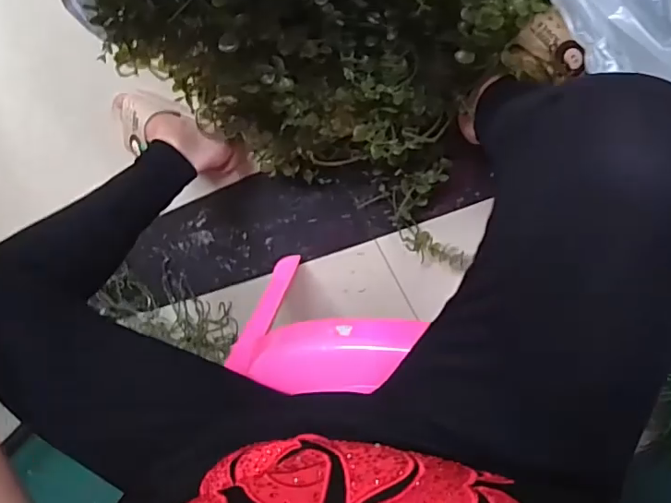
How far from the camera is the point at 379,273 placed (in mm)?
807

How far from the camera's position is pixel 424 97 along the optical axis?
62.3cm

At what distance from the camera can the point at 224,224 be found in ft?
2.804

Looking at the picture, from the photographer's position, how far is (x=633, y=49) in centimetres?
31.4

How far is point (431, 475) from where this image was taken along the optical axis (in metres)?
0.261
